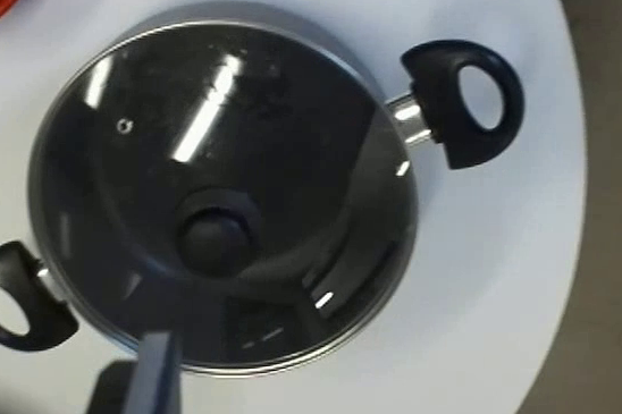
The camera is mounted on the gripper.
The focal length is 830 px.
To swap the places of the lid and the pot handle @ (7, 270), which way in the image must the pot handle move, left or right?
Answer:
right
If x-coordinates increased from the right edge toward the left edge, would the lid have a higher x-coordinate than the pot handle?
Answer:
no
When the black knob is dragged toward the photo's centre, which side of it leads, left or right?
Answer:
right
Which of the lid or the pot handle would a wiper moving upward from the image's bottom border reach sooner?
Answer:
the pot handle
